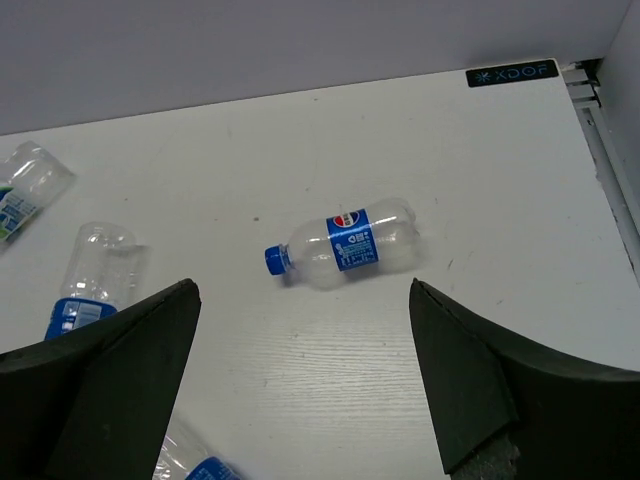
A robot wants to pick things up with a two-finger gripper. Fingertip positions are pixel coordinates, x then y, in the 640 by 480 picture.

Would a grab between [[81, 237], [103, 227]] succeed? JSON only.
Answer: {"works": false, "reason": "slips"}

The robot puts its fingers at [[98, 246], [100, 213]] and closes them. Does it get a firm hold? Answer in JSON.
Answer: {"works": true}

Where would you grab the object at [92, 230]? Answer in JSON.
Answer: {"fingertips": [[92, 217], [93, 249]]}

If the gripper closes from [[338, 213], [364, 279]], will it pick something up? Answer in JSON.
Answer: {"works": true}

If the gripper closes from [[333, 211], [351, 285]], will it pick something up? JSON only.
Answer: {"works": true}

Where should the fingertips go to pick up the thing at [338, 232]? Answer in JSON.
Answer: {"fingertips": [[330, 212], [350, 281]]}

